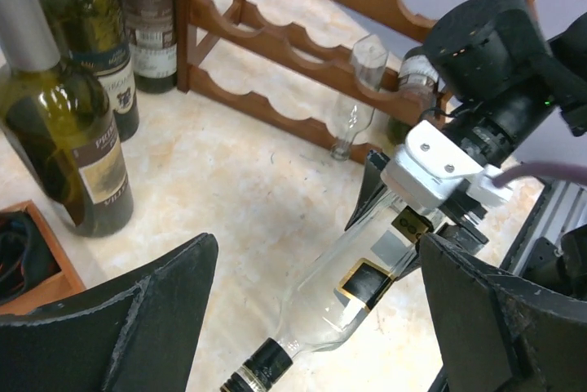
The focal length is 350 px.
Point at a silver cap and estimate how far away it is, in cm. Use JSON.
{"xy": [29, 44], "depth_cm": 21.1}
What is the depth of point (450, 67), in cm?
25.3
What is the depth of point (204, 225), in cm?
44.1
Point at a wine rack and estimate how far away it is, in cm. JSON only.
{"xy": [271, 40], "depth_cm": 43.2}
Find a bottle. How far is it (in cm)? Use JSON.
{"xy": [53, 116], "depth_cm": 24.2}
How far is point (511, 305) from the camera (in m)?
0.080
